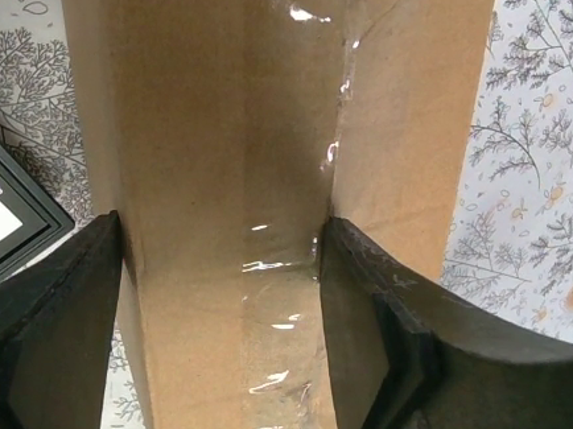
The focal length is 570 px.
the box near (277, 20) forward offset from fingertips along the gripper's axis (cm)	1.1
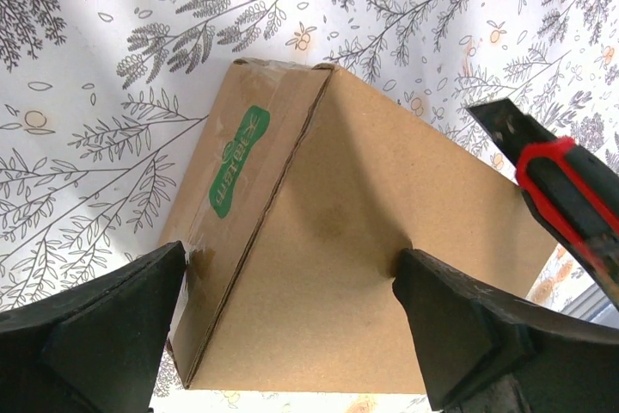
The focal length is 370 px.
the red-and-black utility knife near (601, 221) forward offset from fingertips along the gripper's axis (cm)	0.7
